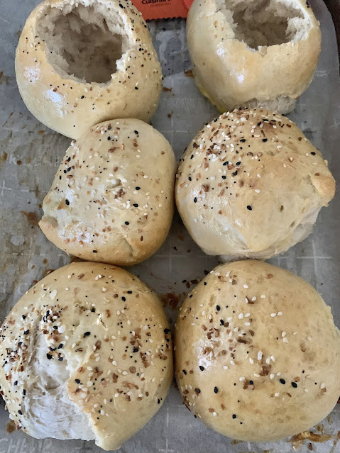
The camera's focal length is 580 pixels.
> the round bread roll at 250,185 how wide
~10.5 centimetres
